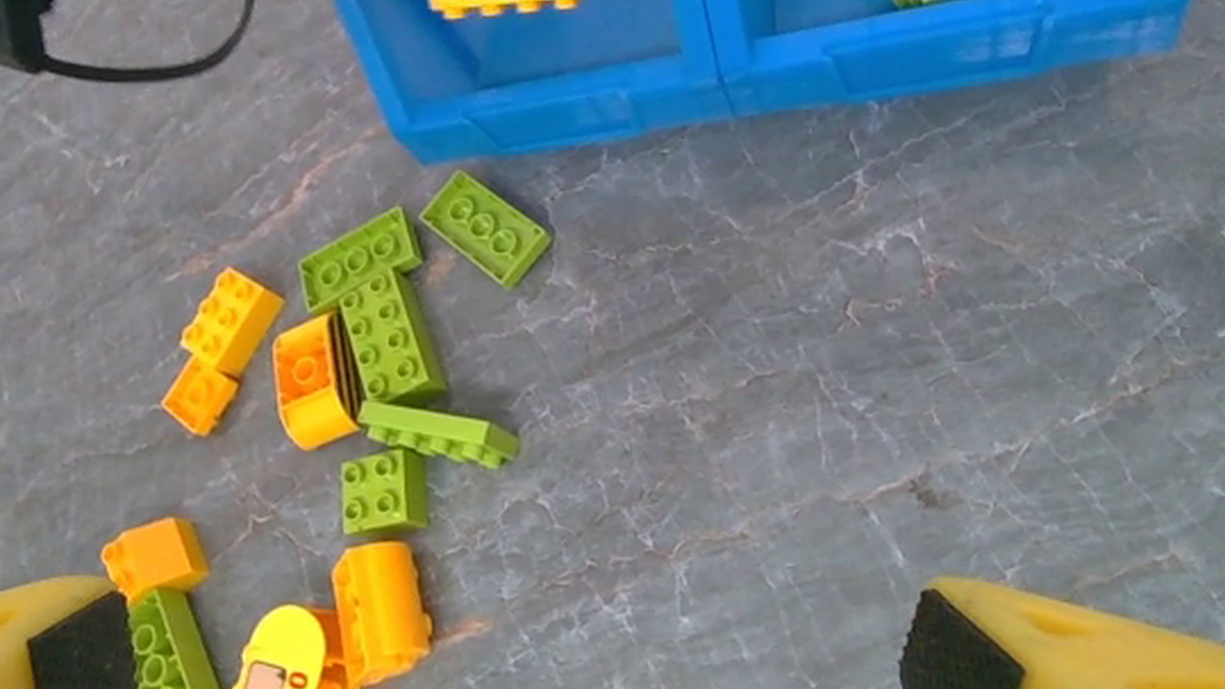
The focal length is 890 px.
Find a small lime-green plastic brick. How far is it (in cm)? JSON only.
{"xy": [385, 490], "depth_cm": 38.1}
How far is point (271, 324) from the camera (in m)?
0.470
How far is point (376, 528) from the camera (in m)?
0.379
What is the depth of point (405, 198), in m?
0.464
